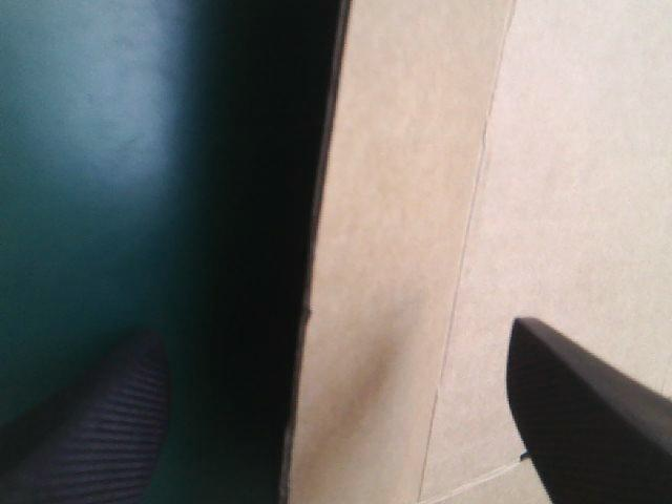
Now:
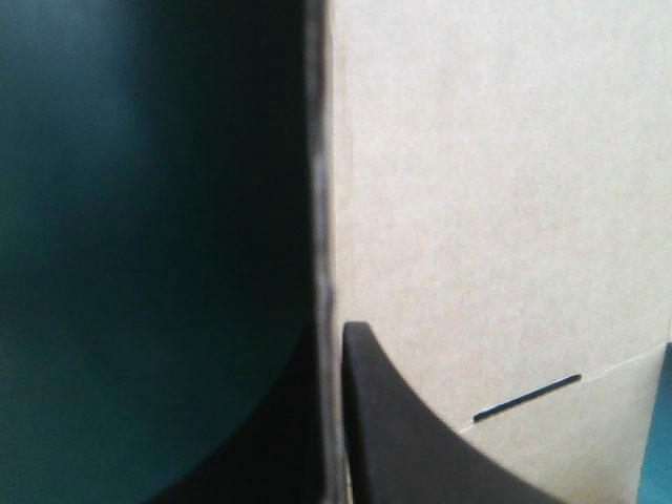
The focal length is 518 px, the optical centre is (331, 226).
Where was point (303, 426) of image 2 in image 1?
on the gripper
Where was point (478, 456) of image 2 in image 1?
on the gripper
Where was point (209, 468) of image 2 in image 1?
on the gripper
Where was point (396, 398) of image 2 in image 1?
on the gripper
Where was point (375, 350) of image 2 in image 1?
on the gripper
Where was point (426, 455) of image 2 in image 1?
on the gripper
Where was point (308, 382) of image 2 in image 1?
on the gripper
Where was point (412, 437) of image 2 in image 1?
on the gripper
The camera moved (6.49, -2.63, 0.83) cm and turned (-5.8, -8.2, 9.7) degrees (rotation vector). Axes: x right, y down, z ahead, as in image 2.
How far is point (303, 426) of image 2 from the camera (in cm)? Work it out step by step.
Match in image 1: it moves with the camera, so can't triangulate
Depth by eye: about 7.6 cm
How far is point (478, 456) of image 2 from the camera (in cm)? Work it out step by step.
Match in image 1: it moves with the camera, so can't triangulate
Depth by eye: about 6.8 cm
